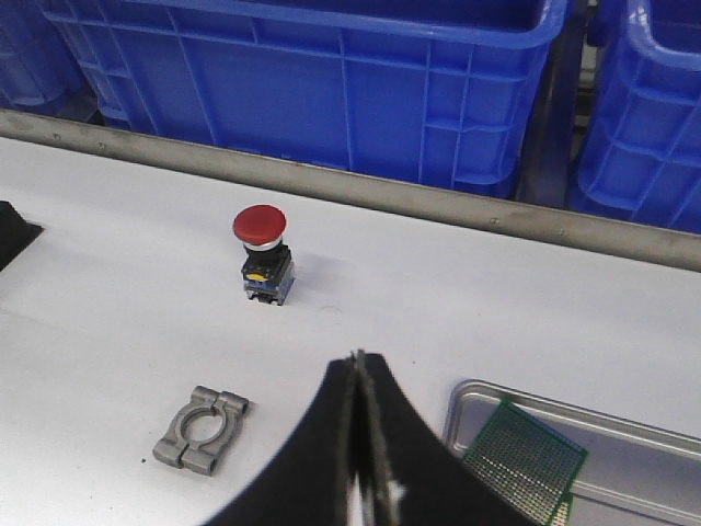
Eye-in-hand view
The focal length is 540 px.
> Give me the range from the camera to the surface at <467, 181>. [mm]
roughly 465 mm
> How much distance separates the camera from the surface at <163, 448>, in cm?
roughly 34.0 cm
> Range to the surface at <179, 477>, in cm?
roughly 34.0 cm
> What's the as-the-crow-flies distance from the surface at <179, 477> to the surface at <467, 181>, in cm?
roughly 31.5 cm
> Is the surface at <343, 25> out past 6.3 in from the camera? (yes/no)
yes
